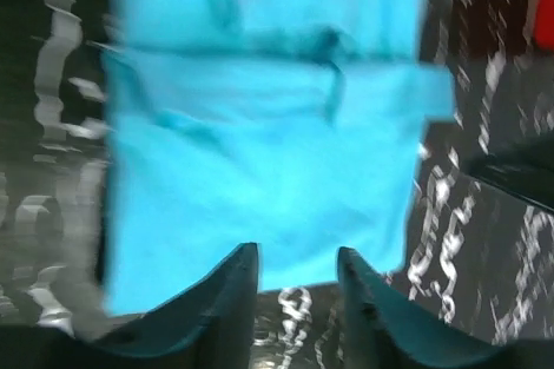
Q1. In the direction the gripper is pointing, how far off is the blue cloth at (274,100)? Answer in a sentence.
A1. In the gripper's forward direction, the gap from the tips to the blue cloth at (274,100) measures 13.6 centimeters.

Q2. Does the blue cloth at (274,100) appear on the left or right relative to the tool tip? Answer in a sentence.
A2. Relative to my fingers, the blue cloth at (274,100) is on my left.

